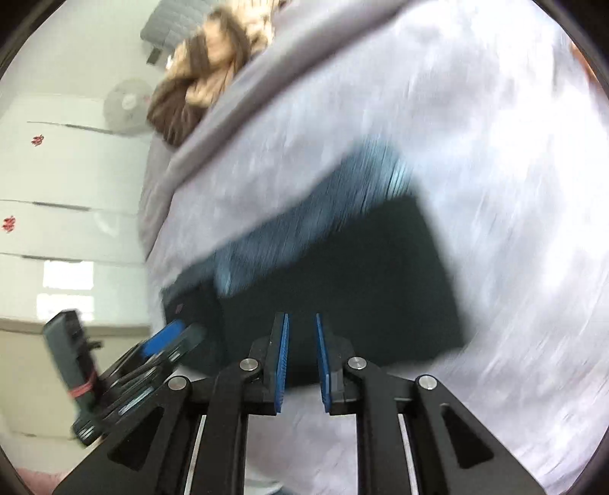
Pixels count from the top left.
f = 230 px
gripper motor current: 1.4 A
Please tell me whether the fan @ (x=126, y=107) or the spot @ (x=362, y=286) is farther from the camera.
The fan
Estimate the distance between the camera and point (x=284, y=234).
272mm
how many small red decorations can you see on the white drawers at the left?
there are two small red decorations on the drawers.
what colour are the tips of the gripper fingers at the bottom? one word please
blue
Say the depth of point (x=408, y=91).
171mm
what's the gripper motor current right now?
the gripper motor current is 1.4 A.
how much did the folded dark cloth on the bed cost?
i can't tell its price from a photo.
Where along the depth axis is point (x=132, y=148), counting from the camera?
1355mm
